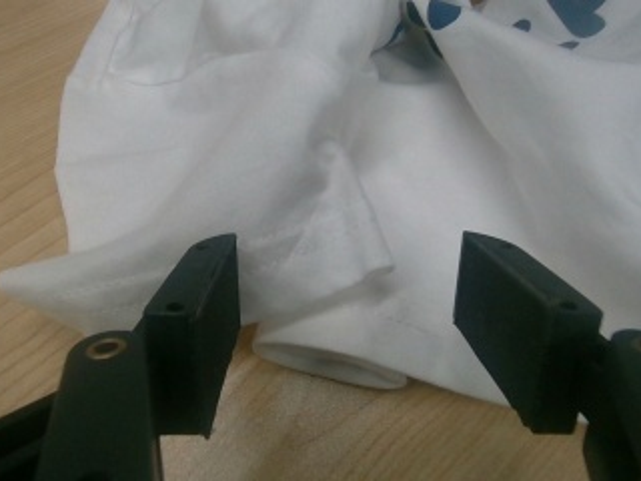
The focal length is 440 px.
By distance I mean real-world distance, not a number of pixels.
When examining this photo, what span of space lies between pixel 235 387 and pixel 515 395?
0.07 metres

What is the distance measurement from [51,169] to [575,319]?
17.1 cm

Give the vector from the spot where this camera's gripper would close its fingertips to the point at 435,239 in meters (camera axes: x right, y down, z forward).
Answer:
(0.029, -0.008, 0.018)

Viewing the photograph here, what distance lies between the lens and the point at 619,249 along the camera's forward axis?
0.393 feet

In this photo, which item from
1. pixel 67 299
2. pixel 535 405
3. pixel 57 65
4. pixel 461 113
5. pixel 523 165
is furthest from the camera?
pixel 57 65

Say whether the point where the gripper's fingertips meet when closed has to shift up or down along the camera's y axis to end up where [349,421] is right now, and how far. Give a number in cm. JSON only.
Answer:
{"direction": "down", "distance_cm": 4.0}

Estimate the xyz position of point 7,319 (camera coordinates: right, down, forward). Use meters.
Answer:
(-0.097, 0.024, 0.129)

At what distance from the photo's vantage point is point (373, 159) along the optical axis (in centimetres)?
15.4

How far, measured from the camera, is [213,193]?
109 millimetres

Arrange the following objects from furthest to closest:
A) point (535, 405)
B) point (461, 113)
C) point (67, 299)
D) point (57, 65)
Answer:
point (57, 65) → point (461, 113) → point (67, 299) → point (535, 405)

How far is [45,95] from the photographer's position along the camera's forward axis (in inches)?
7.01

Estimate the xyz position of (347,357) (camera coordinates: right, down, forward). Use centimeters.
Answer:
(0.7, 3.2, 11.9)

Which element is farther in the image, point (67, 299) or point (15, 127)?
point (15, 127)

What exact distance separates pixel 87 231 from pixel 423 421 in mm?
111

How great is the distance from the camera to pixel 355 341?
11.0 centimetres

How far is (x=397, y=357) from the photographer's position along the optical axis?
4.68 inches

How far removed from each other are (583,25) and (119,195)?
7.90 inches

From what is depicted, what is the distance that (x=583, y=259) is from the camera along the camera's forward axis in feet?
0.41

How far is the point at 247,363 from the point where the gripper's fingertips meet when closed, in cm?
3.8

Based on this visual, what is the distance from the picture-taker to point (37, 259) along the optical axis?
0.14 meters

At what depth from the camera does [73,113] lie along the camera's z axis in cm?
16.7

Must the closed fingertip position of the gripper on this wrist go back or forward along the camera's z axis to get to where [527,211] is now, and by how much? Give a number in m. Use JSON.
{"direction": "forward", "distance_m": 0.027}

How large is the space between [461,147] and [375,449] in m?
0.10

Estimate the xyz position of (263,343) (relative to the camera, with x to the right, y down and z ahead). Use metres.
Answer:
(-0.015, 0.026, 0.109)

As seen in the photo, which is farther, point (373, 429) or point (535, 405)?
point (373, 429)

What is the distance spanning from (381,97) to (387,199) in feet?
0.17

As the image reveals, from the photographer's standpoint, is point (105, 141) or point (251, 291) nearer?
point (251, 291)
